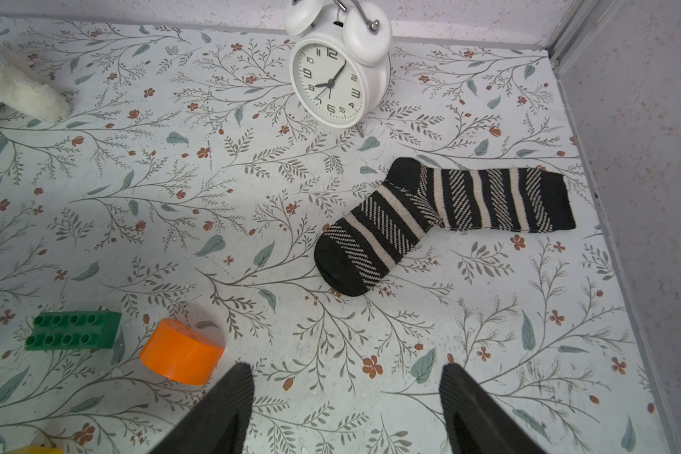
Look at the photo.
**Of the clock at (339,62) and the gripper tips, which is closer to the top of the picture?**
The clock at (339,62) is nearer the top of the picture than the gripper tips.

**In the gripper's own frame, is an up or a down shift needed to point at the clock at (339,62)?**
In gripper coordinates, pointing straight at the clock at (339,62) requires the gripper to move up.

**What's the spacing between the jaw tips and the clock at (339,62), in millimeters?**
287 mm away.

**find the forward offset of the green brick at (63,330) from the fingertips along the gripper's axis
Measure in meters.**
0.116 m or so.

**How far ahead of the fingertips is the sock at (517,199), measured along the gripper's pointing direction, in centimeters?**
23.6 cm in the pointing direction.

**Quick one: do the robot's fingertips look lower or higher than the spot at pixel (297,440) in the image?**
In the image, the robot's fingertips appear higher than the spot at pixel (297,440).

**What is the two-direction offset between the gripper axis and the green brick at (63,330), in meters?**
Move 0.267 m to the left and 0.100 m down.

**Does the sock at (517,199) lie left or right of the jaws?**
Pretty sure it's right.

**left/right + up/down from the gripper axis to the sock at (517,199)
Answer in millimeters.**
The in-plane displacement from the gripper axis to the sock at (517,199) amounts to 203 mm to the right and 23 mm down.

